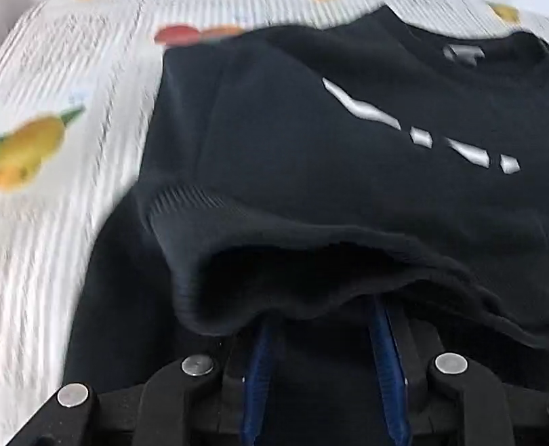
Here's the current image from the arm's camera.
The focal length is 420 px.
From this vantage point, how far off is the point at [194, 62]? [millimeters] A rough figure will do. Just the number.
246
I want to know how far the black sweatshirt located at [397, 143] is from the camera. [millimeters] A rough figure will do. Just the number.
238
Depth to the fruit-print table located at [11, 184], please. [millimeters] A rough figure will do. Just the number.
223
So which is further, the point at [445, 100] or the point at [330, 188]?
point at [445, 100]
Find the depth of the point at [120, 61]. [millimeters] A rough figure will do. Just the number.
293
